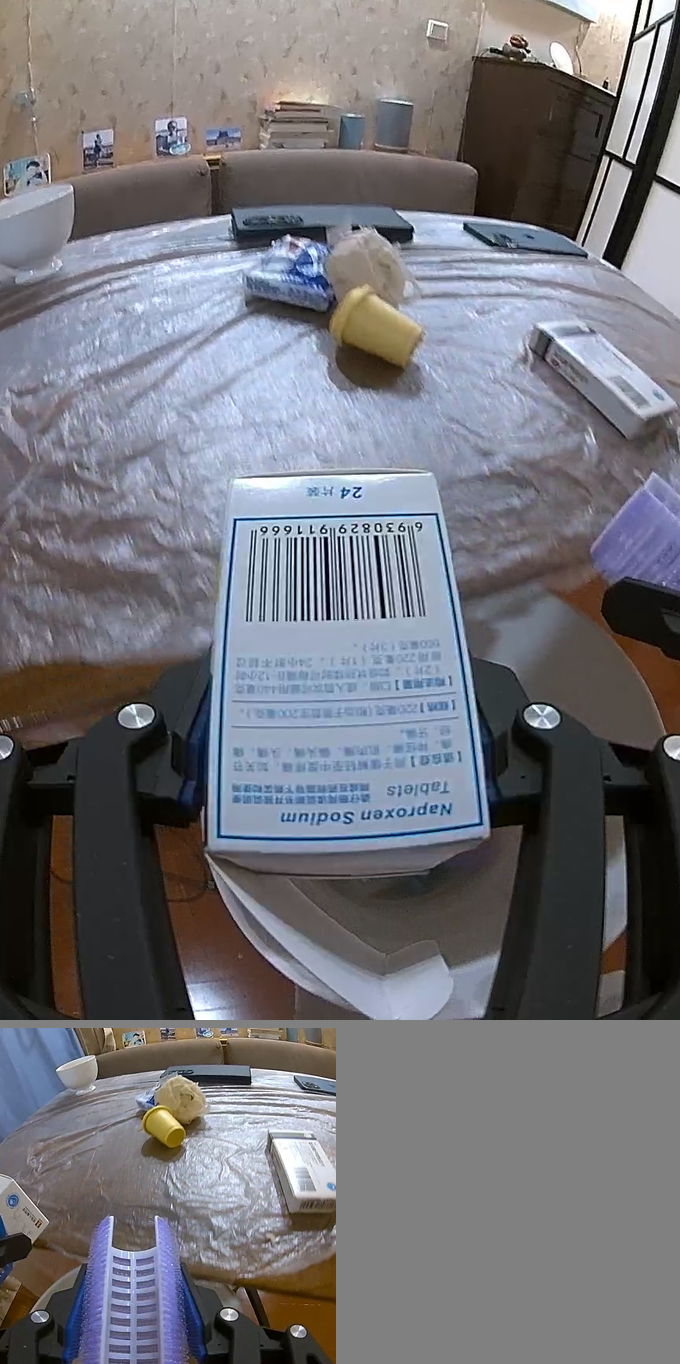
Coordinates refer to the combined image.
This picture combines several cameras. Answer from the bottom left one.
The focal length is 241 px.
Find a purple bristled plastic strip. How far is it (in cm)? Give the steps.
Pixel: (132, 1302)
Endpoints: (84, 1297), (183, 1297)
Size in the image = 183 - 84 = 99 px
Actual size ≈ 3.9 cm
Depth = focal length · actual size / size in the image = 241 · 3.9 / 99 = 9.5 cm
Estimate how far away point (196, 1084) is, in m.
0.246
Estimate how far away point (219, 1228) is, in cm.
16.4
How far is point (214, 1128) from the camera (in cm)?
24.9
